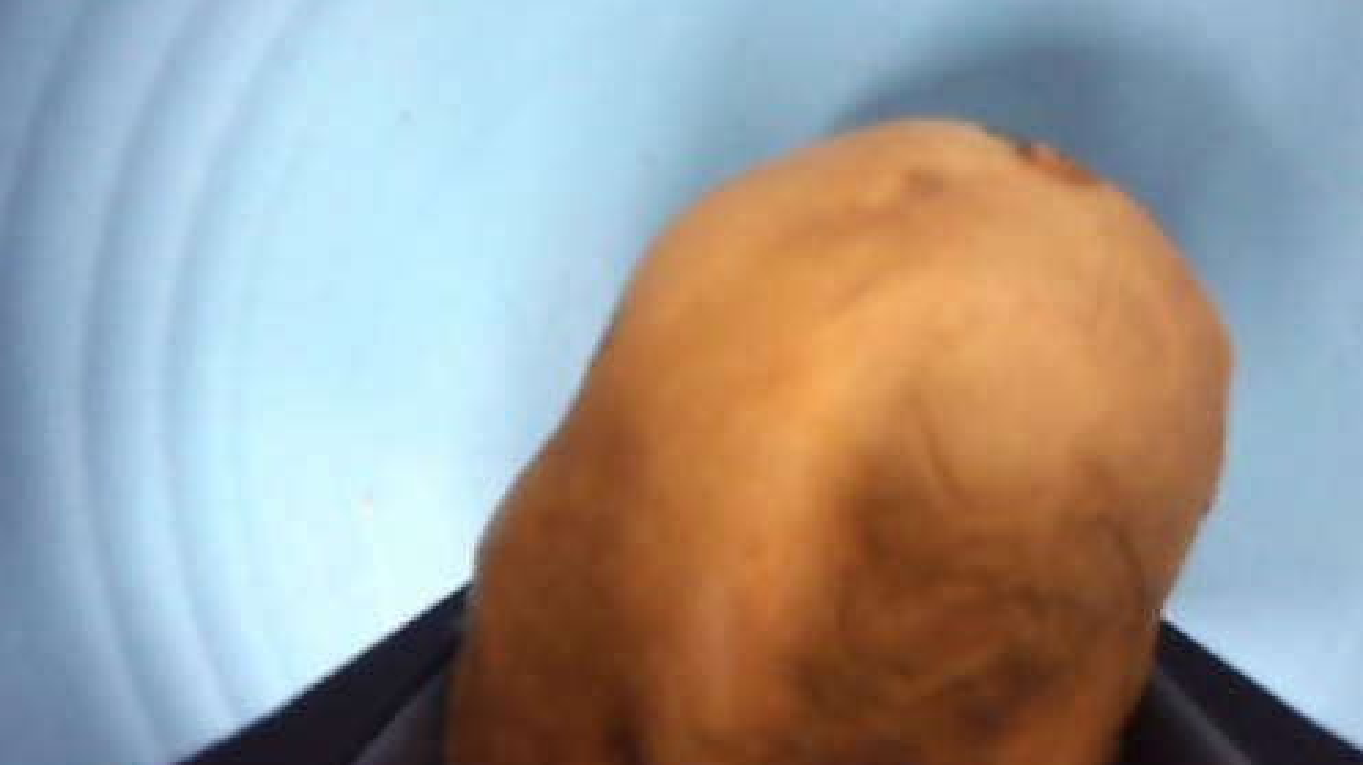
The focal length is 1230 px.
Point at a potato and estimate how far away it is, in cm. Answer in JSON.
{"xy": [851, 560], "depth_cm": 7.9}
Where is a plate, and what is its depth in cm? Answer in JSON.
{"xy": [220, 259], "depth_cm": 13.8}
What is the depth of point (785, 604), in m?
0.08
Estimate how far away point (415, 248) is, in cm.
13.8
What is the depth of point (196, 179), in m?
0.14
